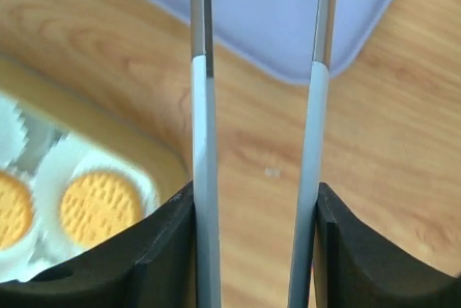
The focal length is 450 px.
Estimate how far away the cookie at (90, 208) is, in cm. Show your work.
Real size ≈ 5.1 cm
Opposite edges: (61, 224), (133, 186)
Size in pixels = √((133 − 61)² + (224 − 186)²) = 81 px
Depth = focal length × real size ÷ size in pixels = 450 × 5.1 ÷ 81 = 28.3 cm
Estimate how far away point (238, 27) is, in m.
0.264
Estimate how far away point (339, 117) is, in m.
0.273
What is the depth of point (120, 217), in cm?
26.6
